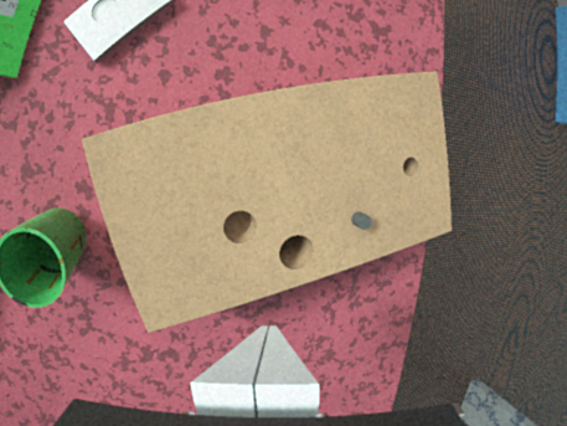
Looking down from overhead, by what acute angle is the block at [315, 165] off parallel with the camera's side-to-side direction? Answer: 12°
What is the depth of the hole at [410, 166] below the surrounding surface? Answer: 1.2 centimetres
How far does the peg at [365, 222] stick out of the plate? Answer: 0.9 centimetres
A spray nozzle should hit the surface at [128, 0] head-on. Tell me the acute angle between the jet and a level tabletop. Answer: 90°
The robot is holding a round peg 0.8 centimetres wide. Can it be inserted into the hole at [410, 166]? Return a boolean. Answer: True
